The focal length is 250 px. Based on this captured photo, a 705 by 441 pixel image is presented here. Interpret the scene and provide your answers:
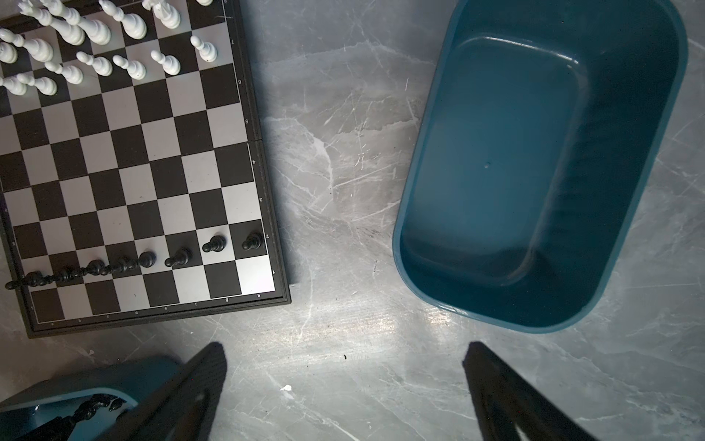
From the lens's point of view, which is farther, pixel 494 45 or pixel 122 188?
pixel 122 188

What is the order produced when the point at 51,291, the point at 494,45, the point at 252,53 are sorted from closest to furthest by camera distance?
the point at 494,45 → the point at 252,53 → the point at 51,291

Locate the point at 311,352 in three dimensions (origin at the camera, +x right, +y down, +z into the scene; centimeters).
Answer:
(-3.8, 14.9, 28.3)

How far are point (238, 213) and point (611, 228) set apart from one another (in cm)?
32.0

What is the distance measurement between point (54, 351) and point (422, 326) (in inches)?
17.88

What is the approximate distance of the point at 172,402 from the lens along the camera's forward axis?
2.66 inches

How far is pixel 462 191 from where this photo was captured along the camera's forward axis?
0.822 ft

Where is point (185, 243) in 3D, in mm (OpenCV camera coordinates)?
(-166, 29, 260)

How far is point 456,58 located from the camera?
0.783ft

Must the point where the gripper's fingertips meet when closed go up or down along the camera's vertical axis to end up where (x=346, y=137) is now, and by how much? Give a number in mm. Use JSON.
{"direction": "up", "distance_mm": 125}

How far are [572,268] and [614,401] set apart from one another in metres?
0.173

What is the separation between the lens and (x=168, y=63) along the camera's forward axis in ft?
0.773

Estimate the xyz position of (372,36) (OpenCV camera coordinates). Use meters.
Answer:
(0.028, -0.165, 0.247)

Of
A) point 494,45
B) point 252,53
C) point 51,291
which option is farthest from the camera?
point 51,291

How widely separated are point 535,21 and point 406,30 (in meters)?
0.109

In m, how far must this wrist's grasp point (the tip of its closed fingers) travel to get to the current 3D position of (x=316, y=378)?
0.232

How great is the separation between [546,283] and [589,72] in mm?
185

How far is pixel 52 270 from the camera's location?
0.276 meters

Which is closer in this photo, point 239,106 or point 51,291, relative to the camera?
point 239,106

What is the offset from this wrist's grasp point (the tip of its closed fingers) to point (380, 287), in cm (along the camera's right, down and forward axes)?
(4.0, 2.4, 17.5)

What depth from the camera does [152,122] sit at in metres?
0.251

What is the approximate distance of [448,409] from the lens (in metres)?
0.276

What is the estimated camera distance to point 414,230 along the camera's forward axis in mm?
258

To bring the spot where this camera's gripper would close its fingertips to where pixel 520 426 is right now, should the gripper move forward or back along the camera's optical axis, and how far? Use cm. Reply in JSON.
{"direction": "back", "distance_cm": 2.8}

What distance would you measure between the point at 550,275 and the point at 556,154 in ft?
0.357

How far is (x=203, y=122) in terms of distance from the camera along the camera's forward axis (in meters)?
0.247
